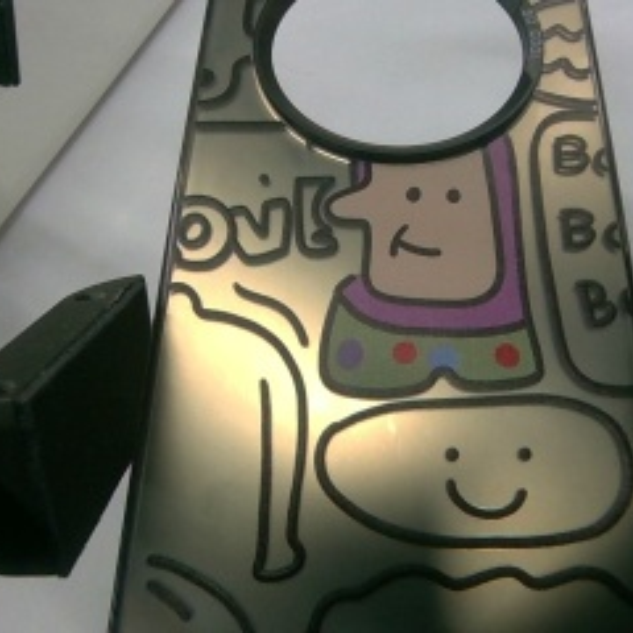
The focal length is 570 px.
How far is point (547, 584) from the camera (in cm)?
6.6
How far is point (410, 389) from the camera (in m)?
0.074
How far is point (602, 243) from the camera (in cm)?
8.1
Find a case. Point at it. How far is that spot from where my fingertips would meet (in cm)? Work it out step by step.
Where the fingertips would meet: at (394, 360), depth ≈ 11.2 cm
Case: at (412, 396), depth ≈ 7.4 cm
Forward = object depth - fingertip depth = 7.4 - 11.2 = -3.8 cm
Right of the fingertips ≈ -0.1 cm
Down from the fingertips ≈ 0.2 cm
Distance = √(forward² + right² + down²) = √((-3.8)² + (-0.1)² + 0.2²) = 3.8 cm
